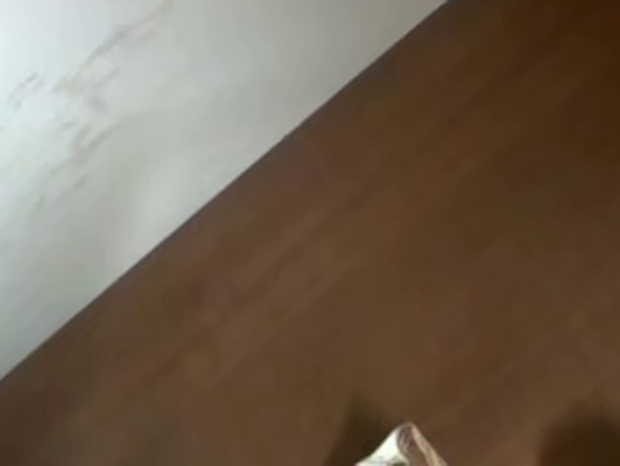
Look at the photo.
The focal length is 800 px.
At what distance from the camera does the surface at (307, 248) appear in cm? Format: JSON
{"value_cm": 64}

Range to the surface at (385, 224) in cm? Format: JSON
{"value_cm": 62}

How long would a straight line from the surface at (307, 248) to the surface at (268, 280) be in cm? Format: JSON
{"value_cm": 4}

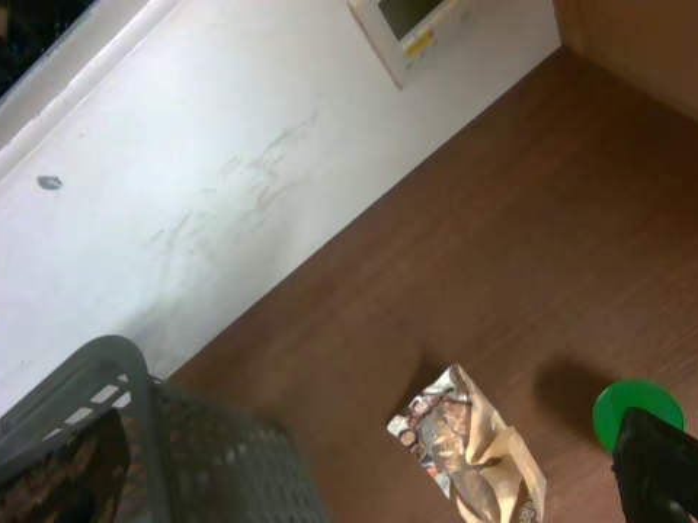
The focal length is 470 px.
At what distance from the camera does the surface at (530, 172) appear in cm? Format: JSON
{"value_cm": 59}

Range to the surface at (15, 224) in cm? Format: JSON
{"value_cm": 49}

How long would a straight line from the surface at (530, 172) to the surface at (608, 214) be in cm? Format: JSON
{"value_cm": 11}

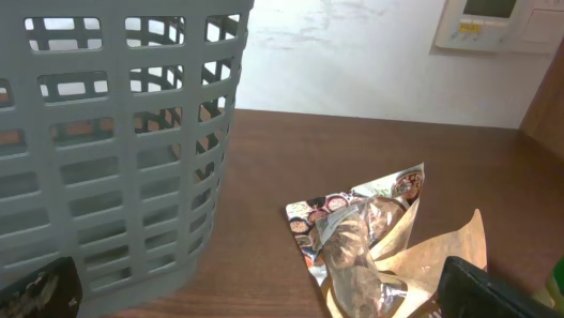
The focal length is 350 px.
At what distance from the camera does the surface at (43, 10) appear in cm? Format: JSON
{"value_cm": 11}

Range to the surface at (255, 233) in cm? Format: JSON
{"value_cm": 35}

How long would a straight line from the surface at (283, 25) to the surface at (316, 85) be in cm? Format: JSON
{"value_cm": 12}

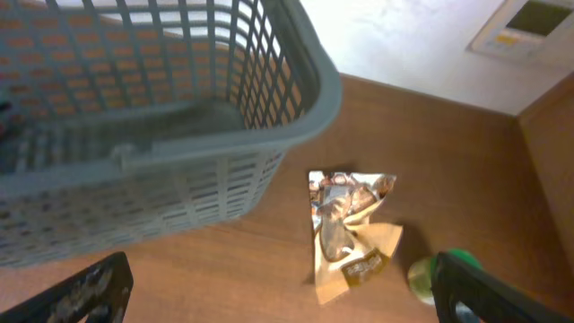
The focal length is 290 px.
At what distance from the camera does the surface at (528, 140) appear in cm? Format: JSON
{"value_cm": 66}

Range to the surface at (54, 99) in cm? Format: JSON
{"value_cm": 44}

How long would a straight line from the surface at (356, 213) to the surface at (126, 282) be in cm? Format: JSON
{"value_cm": 40}

